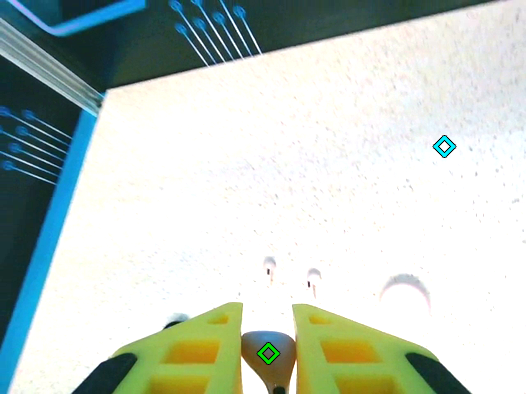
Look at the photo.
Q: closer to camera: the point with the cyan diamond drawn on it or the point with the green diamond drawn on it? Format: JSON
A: {"answer": "point with the green diamond drawn on it"}
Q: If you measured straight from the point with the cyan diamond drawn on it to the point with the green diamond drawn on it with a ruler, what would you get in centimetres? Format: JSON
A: {"answer_cm": 38.4}
